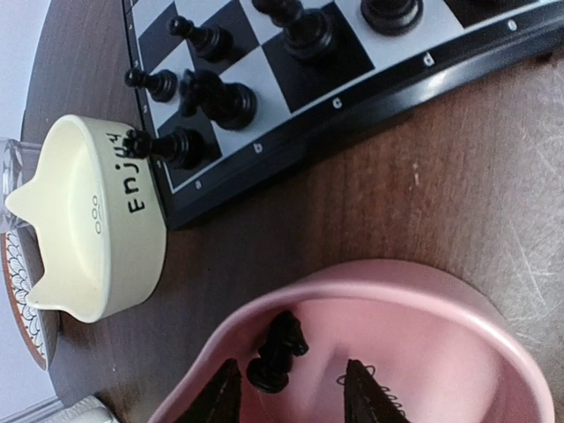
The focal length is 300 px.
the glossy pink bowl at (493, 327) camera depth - 0.054 m
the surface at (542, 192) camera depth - 0.075 m
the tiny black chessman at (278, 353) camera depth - 0.105 m
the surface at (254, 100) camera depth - 0.098 m
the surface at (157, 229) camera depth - 0.144 m
